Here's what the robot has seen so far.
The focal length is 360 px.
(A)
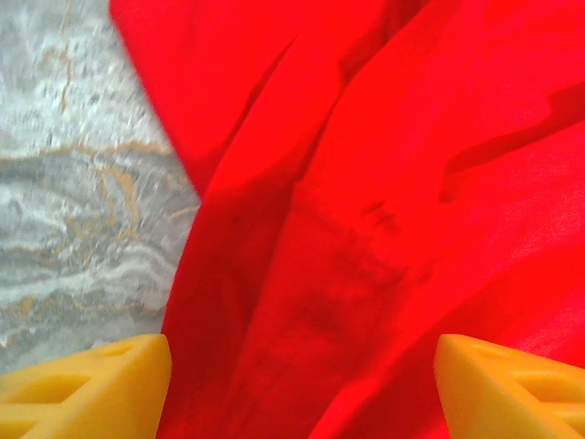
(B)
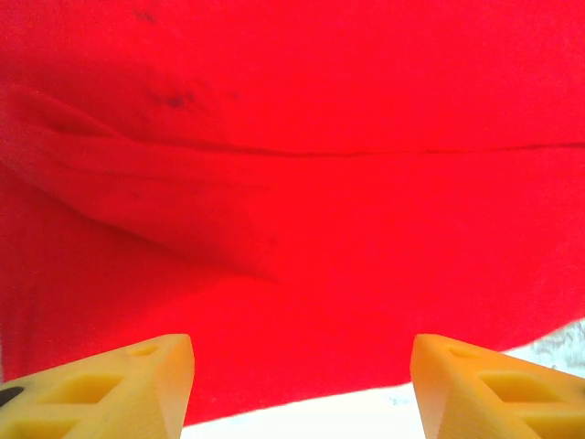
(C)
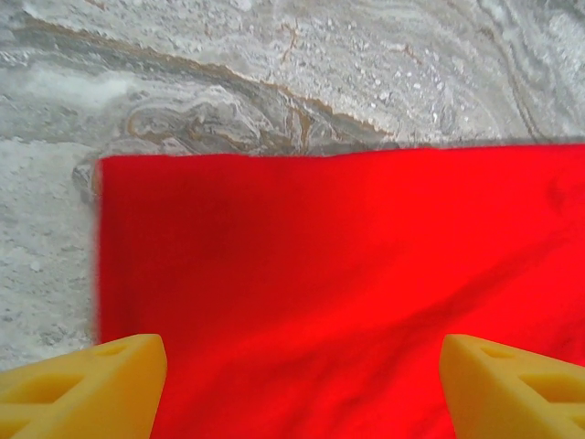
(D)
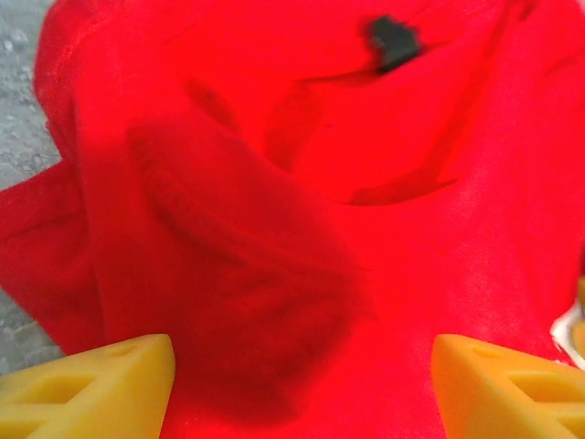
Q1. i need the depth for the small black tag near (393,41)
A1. 135 mm

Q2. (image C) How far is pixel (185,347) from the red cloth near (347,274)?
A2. 76 mm

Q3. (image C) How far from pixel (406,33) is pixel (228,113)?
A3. 112 mm

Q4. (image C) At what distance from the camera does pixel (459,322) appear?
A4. 182 mm

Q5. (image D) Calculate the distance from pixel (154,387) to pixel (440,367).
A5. 70 mm

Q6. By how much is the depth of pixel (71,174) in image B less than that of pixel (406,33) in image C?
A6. 61 mm

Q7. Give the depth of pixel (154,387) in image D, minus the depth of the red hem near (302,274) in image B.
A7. -86 mm

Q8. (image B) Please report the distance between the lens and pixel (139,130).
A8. 147 mm

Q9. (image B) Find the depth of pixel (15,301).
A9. 125 mm

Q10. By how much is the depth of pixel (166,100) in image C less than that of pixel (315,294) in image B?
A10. 24 mm

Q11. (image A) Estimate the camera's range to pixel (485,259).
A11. 126 mm

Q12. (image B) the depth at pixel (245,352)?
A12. 157 mm

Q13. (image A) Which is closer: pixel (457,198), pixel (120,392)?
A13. pixel (120,392)

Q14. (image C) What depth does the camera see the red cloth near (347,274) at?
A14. 165 mm

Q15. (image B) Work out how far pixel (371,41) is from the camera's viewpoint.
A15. 199 mm

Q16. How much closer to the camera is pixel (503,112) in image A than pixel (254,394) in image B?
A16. 29 mm

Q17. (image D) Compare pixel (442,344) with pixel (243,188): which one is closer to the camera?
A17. pixel (442,344)

